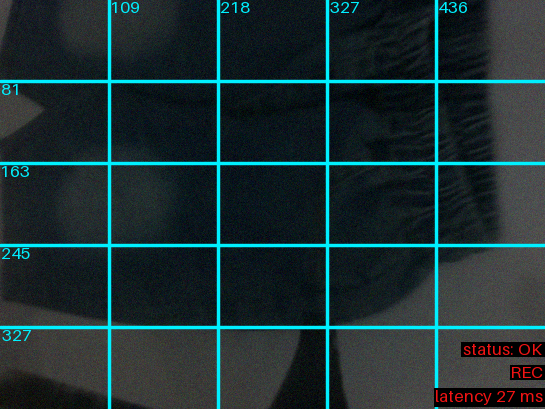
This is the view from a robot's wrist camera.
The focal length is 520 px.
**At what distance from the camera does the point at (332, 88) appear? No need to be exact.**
362 mm

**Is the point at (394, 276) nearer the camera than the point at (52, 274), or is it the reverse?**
the point at (394, 276)

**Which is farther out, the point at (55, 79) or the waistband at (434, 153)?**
the point at (55, 79)

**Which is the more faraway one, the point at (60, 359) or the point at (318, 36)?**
the point at (60, 359)

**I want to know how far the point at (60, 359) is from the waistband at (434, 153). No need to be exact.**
410 mm

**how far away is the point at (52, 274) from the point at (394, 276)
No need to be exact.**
362 mm

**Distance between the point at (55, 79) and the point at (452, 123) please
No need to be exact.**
418 mm

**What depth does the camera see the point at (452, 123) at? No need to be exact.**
324 mm

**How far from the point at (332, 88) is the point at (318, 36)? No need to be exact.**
39 mm

